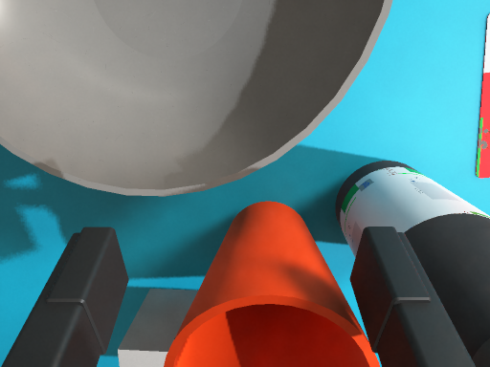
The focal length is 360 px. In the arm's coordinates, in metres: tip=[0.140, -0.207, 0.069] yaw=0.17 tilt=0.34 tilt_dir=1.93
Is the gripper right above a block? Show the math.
Block: pixel (154, 328)
Going straight down, the gripper lands at: (251, 171)
Error right in the image ~ -0.052 m
Error up in the image ~ -0.080 m
Image right, in the arm's axes = (cos(yaw), sin(yaw)) = (cos(0.17), sin(0.17)) = (0.986, 0.169)
Image up, in the arm's axes = (-sin(yaw), cos(yaw)) = (-0.169, 0.986)
Move = error right * image right + error up * image up = -0.052 * (0.986, 0.169) + (-0.080) * (-0.169, 0.986) = (-0.038, -0.088) m
Goal = tip + move = (0.140, -0.207) + (-0.038, -0.088) = (0.102, -0.295) m
Length of the move = sqrt((-0.038)**2 + (-0.088)**2) = 0.096 m
Lined up (within 0.02 m)? 0.096 >= 0.02, so no
